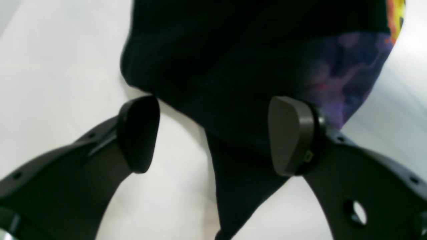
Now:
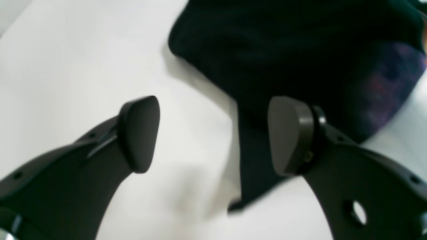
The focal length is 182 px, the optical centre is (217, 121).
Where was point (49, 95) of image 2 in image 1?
[29, 143]
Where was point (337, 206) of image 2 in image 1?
on the gripper
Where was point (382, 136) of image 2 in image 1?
[353, 129]
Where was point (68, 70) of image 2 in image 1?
[40, 115]
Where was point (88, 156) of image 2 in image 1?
on the gripper
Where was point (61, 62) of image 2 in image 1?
[32, 108]
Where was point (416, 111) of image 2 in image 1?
[384, 96]
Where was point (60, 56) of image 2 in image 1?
[29, 102]
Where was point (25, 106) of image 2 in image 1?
[10, 159]
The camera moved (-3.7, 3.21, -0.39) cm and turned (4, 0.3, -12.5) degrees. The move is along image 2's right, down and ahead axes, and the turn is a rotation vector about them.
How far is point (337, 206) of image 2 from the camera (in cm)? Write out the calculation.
Same point in image 1: it moves with the camera, so can't triangulate
Depth by eye ≈ 6.8 cm
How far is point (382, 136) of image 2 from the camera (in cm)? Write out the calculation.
Same point in image 1: (353, 129)
Lens distortion: small
Without the rotation = (353, 129) rotated by (-4, -0.3, 12.5) degrees = (347, 171)
Parallax in x = 347 − 382 = -35 px
Pixels from centre = 347 − 217 = 130 px
Depth = (focal length × move right − pixels from centre × move ahead) / parallax = (182 × (-3.7) − 130 × (-0.39)) / (-35) = (-673.4 − (-50.7)) / (-35) = -622.7 / (-35) = 17.8 cm
